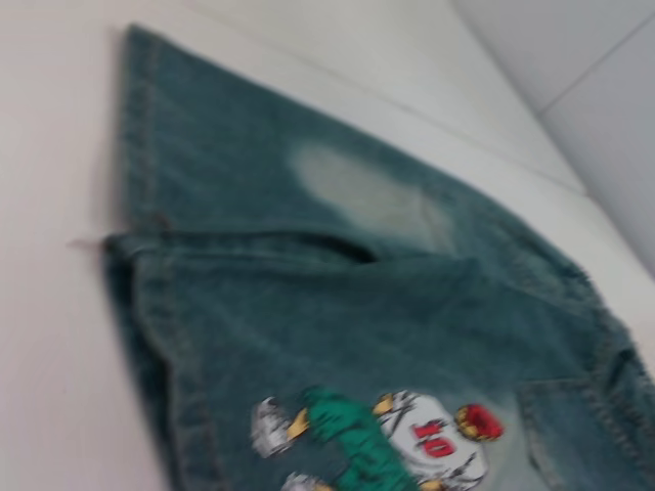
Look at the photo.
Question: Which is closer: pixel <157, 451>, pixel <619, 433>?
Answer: Pixel <157, 451>

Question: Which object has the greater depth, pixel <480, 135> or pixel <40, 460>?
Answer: Pixel <480, 135>

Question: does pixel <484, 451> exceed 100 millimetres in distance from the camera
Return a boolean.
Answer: True

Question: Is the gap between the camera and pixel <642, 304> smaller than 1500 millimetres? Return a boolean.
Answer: True

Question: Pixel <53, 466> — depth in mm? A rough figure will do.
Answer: Around 195 millimetres

